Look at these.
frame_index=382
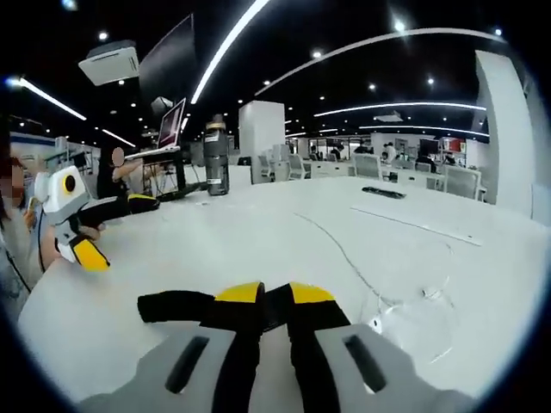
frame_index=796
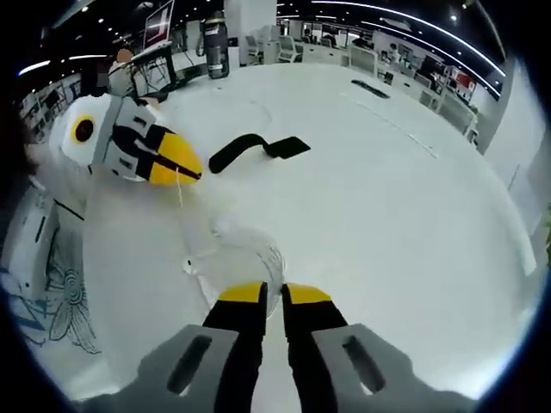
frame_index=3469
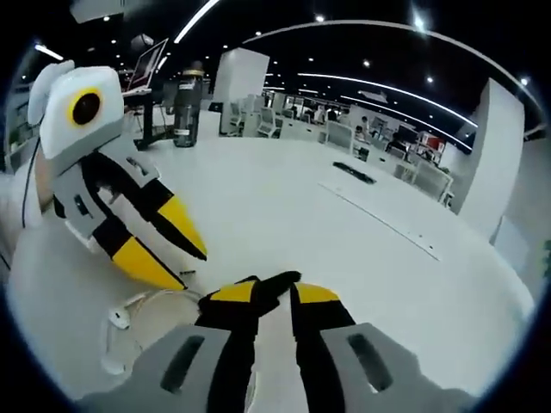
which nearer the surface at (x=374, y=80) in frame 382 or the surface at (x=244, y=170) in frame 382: The surface at (x=244, y=170) in frame 382
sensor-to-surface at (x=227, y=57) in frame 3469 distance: 11.1 ft
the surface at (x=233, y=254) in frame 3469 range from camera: 0.5 ft
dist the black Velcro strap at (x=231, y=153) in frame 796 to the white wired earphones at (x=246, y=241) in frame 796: 0.3 ft
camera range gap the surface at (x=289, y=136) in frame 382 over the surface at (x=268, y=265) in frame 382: 17.2 ft
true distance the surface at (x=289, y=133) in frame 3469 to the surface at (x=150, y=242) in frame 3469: 9.6 ft
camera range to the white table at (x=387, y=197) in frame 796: 0.6 ft
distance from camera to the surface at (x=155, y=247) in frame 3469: 0.5 ft
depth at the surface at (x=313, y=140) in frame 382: 17.2 ft
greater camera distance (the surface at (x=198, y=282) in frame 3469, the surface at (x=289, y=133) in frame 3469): The surface at (x=289, y=133) in frame 3469
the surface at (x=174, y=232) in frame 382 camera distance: 0.8 ft
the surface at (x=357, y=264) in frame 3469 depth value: 0.6 ft
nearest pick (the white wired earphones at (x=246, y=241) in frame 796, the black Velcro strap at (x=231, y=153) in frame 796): The white wired earphones
